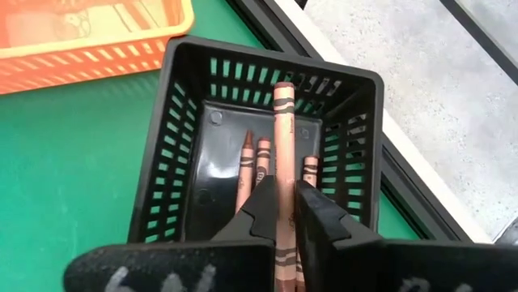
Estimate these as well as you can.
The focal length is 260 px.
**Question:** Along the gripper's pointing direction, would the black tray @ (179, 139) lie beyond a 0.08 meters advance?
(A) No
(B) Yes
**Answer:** (A) No

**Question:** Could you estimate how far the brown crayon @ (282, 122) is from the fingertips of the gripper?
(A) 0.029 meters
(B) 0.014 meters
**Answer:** (A) 0.029 meters

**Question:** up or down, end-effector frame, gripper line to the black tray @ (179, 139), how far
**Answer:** up 0.008 meters

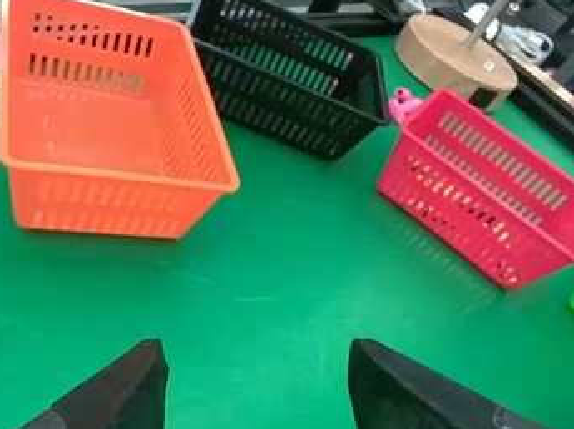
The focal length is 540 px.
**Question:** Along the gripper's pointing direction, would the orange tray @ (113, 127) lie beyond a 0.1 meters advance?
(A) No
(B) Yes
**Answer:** (B) Yes

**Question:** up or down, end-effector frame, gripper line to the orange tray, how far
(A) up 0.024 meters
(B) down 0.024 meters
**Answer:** (A) up 0.024 meters

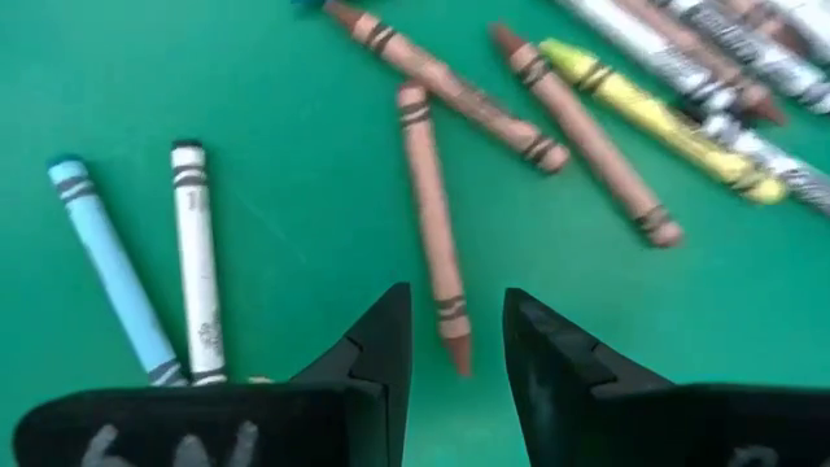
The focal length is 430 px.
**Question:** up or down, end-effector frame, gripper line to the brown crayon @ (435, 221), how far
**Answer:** up 0.014 meters

